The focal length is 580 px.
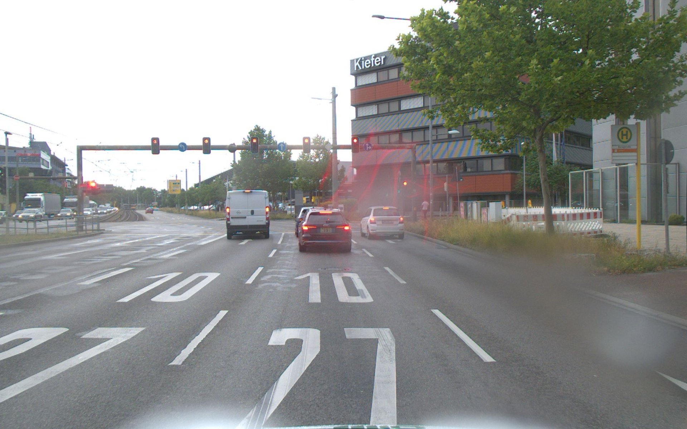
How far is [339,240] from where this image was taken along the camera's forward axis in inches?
747

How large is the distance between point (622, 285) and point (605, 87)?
621 cm

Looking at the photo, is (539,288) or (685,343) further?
(539,288)

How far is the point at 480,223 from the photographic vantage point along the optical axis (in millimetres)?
23965

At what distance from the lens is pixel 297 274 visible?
12.8m

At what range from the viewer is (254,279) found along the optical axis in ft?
39.7

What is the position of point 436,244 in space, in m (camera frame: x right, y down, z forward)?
(3.35, 1.22, 22.09)

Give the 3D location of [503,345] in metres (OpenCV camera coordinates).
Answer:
(1.80, 1.49, 6.72)

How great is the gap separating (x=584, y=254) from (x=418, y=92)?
720 cm

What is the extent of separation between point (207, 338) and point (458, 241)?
1592cm

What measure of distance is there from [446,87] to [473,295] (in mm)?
8929

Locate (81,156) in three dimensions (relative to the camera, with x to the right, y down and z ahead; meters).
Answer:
(-17.33, -3.36, 37.38)

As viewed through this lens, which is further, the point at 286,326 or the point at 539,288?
the point at 539,288

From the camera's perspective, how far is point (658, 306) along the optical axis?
9.04 metres

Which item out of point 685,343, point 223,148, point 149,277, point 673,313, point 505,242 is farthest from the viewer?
point 223,148

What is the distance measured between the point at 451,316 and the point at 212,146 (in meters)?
32.2

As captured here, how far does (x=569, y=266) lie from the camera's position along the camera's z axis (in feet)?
43.2

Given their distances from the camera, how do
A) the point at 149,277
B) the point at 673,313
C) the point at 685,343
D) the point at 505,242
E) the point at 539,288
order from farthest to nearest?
the point at 505,242, the point at 149,277, the point at 539,288, the point at 673,313, the point at 685,343

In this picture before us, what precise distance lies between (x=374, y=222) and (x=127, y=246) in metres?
10.4

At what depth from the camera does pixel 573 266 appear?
1306cm

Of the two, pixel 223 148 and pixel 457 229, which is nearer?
pixel 457 229

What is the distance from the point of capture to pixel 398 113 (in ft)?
239

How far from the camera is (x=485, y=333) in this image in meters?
7.10
